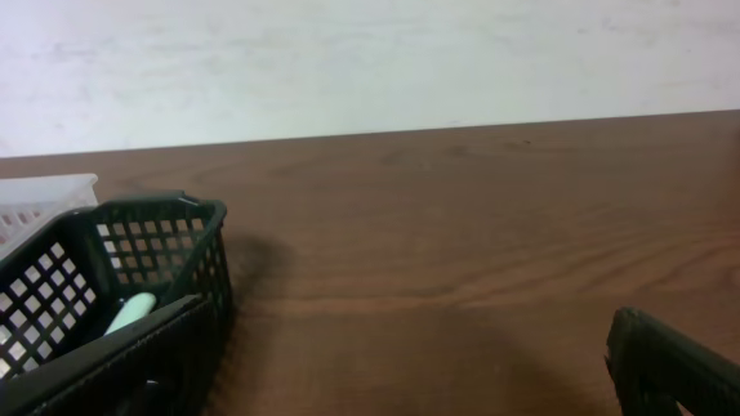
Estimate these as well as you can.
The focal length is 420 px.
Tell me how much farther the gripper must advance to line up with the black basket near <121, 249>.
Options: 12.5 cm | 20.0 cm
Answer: 20.0 cm
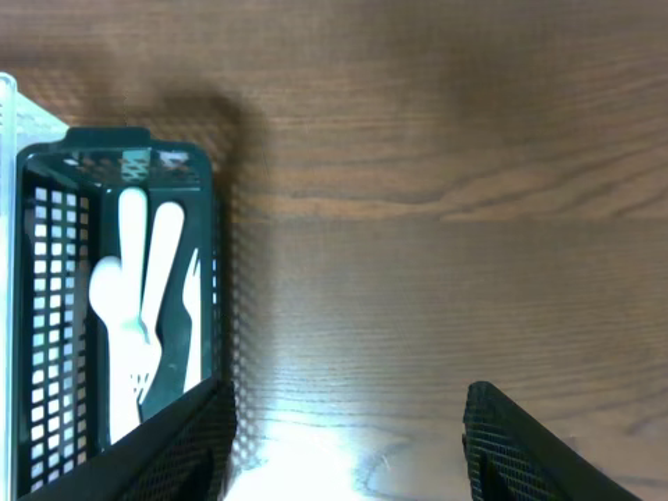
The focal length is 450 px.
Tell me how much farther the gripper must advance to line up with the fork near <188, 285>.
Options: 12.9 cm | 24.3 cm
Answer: 24.3 cm
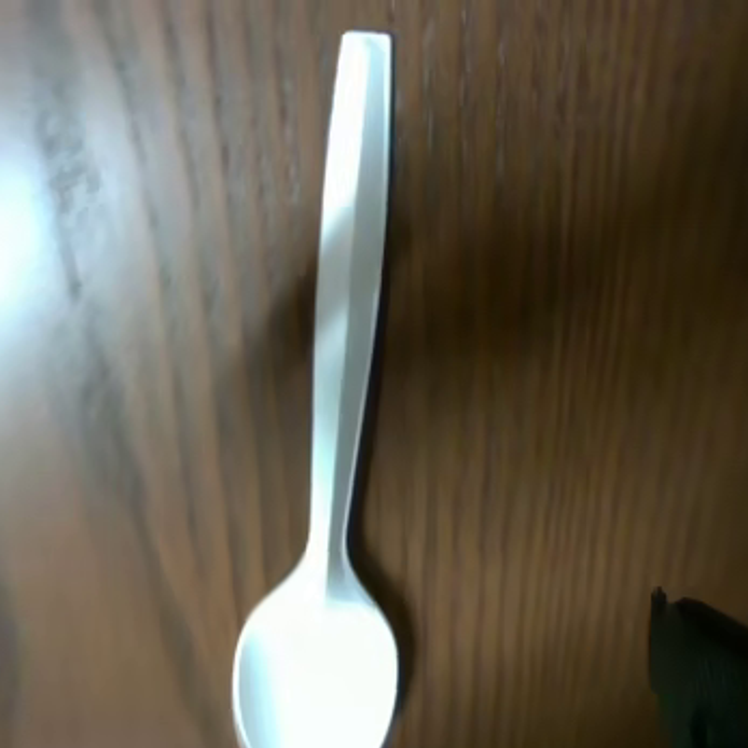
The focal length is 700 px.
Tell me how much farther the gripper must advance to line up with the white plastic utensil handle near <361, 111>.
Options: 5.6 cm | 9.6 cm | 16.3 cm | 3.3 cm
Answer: 5.6 cm
